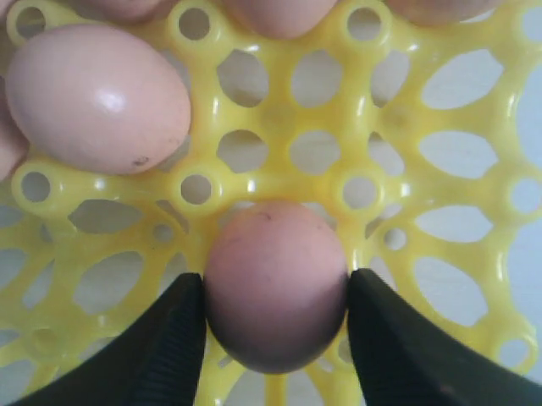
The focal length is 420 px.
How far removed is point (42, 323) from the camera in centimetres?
14.4

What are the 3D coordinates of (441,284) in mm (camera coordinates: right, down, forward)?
(74, 42, 181)

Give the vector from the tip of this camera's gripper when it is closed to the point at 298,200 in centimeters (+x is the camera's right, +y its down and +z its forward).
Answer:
(0.8, -2.9, 1.2)

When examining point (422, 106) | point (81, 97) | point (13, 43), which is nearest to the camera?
point (81, 97)

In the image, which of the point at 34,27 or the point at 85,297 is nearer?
the point at 34,27

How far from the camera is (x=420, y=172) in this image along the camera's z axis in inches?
5.51

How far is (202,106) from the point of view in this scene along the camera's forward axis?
5.26 inches

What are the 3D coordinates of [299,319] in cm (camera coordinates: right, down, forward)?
(0.7, 3.3, 10.4)

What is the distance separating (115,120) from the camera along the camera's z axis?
0.354ft

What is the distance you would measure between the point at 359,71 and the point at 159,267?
10.0cm

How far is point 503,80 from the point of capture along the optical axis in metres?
0.129

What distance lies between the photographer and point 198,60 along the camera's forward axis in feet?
0.410

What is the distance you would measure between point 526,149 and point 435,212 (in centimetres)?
4.3

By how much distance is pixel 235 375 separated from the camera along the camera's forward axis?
0.154 metres

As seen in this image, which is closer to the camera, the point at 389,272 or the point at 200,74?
the point at 200,74

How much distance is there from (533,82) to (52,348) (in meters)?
0.205

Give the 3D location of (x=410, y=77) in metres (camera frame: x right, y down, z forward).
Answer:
(0.048, -0.038, 0.144)

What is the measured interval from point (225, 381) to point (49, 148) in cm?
9.8

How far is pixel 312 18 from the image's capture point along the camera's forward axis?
0.119 meters

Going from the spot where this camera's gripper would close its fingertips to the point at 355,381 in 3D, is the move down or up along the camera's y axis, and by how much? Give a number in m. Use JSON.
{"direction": "down", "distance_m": 0.031}

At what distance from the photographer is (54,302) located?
143 mm

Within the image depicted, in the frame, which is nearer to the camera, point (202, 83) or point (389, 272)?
point (202, 83)

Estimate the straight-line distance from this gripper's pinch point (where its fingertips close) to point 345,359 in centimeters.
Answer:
3.3

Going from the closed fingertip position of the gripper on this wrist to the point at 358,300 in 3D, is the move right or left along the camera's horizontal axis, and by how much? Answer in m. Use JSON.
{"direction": "right", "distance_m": 0.021}

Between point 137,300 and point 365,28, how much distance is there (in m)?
0.119

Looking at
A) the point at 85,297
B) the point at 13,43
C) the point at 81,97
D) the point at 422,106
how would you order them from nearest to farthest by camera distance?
the point at 81,97
the point at 13,43
the point at 422,106
the point at 85,297

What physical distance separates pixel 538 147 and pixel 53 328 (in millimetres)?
195
